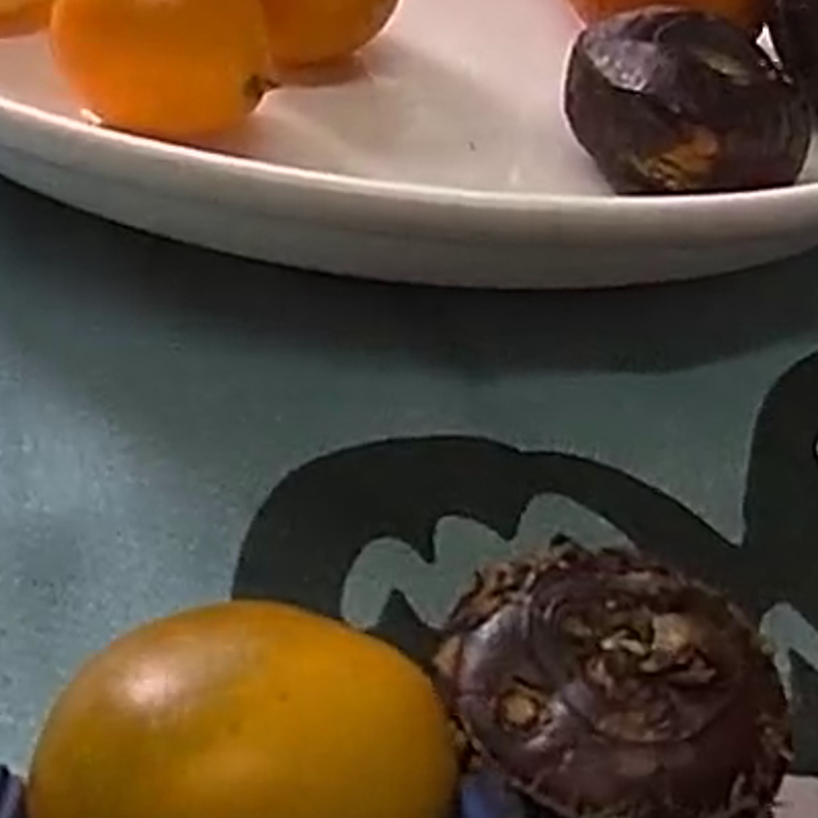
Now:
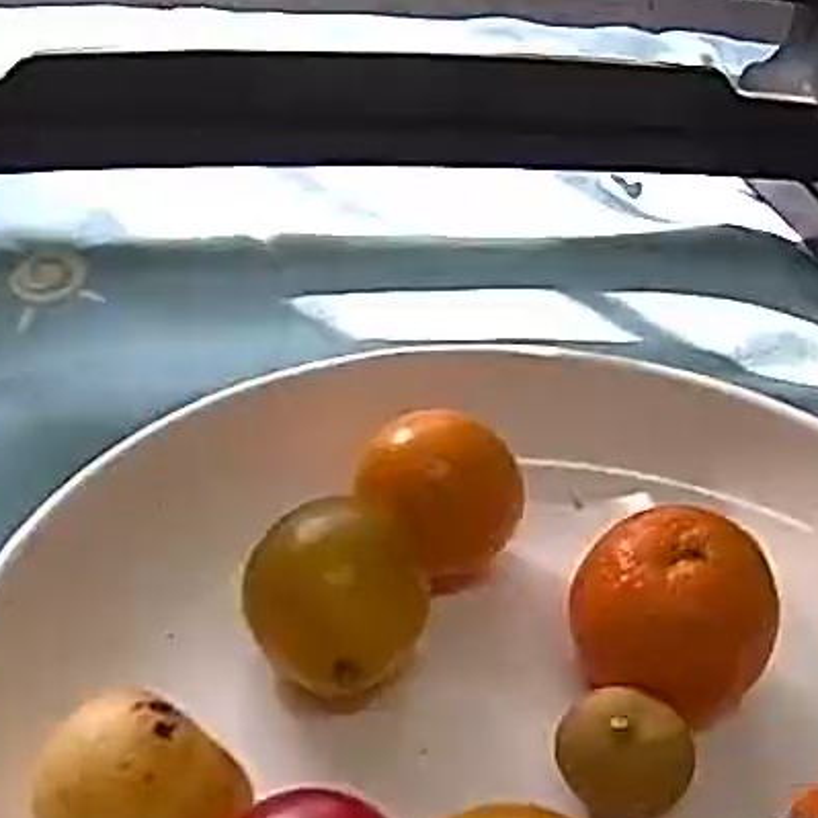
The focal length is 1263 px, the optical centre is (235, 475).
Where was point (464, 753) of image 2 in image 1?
out of view
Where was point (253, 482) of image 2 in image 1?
out of view
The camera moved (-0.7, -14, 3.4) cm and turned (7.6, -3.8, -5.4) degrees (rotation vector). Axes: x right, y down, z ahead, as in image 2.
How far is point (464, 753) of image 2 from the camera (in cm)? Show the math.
Same point in image 1: out of view, so can't triangulate
Depth ≈ 25.3 cm
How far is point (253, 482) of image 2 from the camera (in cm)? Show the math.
Same point in image 1: out of view, so can't triangulate
Depth ≈ 29.1 cm
